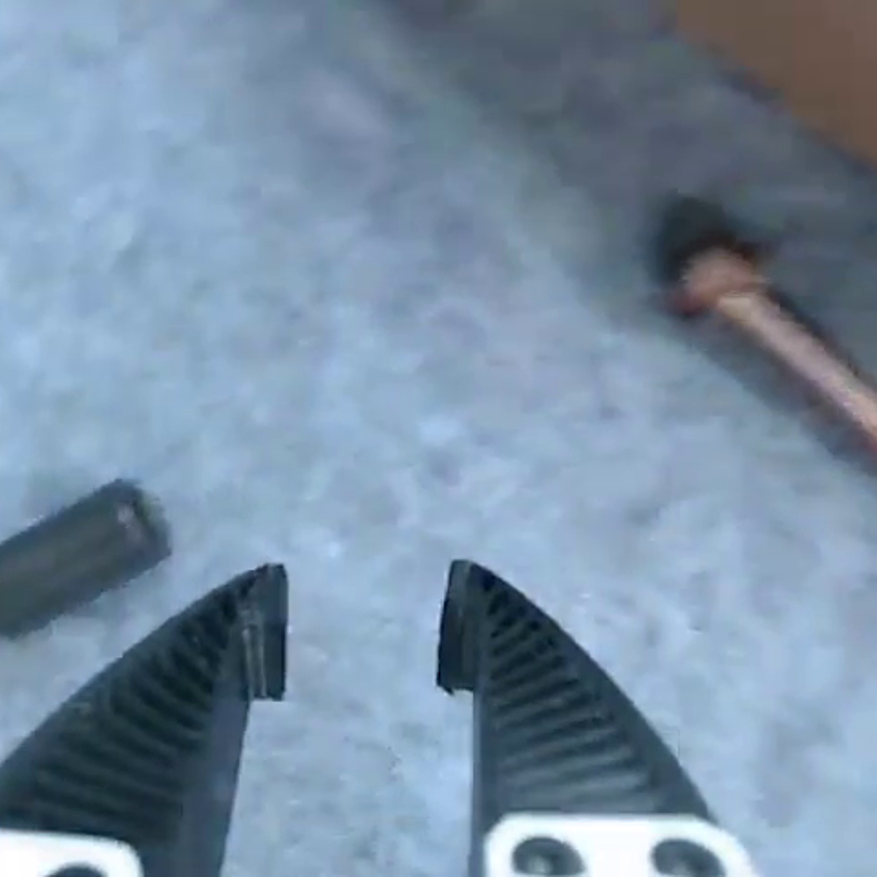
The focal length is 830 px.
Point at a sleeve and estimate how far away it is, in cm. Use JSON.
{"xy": [66, 554], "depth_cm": 14.9}
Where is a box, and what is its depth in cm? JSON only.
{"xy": [843, 73], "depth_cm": 13.6}
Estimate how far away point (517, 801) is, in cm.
8.1
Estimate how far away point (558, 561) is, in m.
0.160
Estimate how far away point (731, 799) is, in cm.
15.9
